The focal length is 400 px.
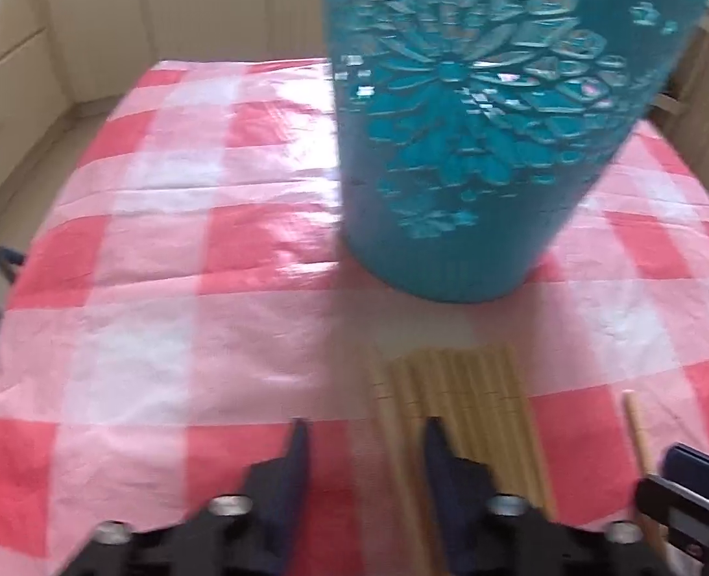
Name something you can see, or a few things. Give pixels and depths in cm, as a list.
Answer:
- teal plastic basket (470, 167): 10.8 cm
- round table (137, 295): 15.8 cm
- single chopstick (636, 432): 13.2 cm

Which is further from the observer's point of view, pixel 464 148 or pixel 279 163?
pixel 279 163

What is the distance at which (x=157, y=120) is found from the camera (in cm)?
24.0

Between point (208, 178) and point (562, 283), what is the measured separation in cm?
19.3

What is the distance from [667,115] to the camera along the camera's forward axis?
0.764 meters

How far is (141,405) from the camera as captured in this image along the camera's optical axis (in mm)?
129

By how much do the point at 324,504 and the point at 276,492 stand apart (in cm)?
3.9

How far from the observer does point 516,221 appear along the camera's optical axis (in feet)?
0.405

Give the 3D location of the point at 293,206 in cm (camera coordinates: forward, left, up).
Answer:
(19.5, 3.0, 4.1)

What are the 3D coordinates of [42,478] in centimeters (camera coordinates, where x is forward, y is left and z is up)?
(10.4, 12.0, -6.8)

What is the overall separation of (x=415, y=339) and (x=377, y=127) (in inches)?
3.22

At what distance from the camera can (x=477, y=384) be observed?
14.4 cm

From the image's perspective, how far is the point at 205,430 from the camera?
0.126m

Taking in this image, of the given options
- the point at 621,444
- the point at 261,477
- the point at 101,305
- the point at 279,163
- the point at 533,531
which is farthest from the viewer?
the point at 279,163

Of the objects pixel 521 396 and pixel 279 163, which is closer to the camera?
pixel 521 396

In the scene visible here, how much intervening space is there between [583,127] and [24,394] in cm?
22.3

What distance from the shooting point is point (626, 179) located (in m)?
0.244

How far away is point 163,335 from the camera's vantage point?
148mm
